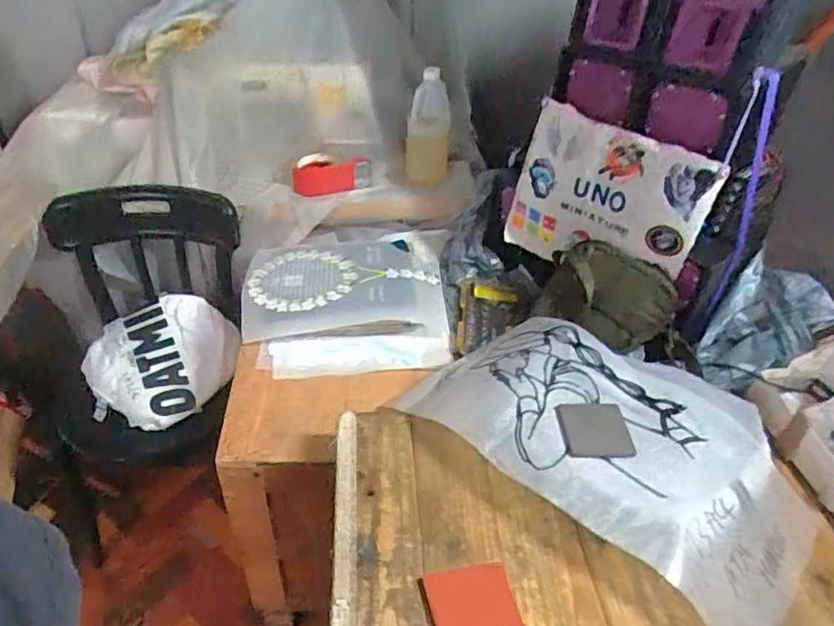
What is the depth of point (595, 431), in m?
0.73
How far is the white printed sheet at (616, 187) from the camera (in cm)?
91.2
